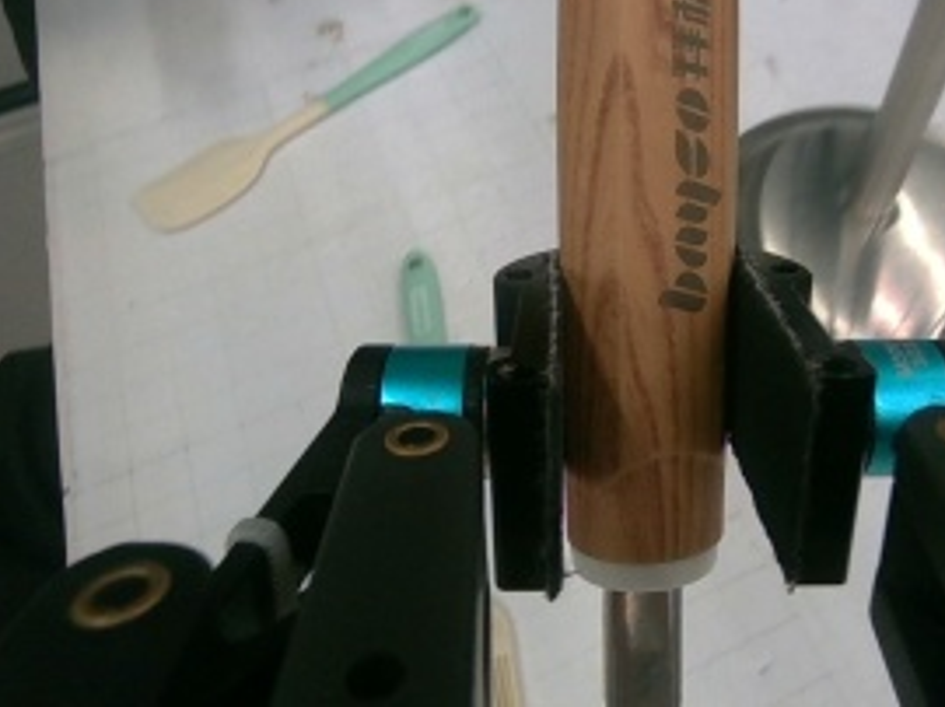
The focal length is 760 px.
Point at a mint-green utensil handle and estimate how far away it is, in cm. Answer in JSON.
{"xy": [446, 29], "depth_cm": 43.2}
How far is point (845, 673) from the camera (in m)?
0.25
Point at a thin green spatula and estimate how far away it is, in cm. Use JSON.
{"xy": [187, 194], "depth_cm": 38.6}
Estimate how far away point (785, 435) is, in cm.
8.0
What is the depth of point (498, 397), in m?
0.08
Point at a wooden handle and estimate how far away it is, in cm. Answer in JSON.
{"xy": [645, 68], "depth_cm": 9.3}
